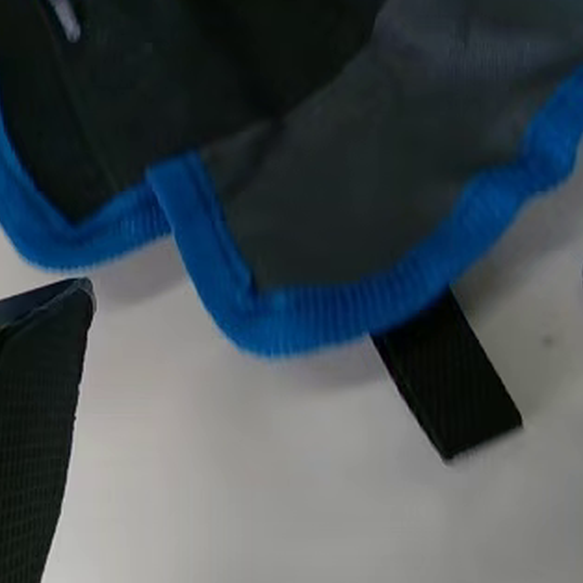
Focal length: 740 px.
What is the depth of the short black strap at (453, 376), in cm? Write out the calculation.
True size ≈ 1.5 cm
Opposite edges: (407, 403), (487, 357)
Size in pixels = √((487 - 407)² + (403 - 357)²) = 92 px
Depth = focal length · true size / size in pixels = 740 · 1.5 / 92 = 12.1 cm
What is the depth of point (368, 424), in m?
0.12
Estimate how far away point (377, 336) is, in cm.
12.5
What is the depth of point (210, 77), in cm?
15.8
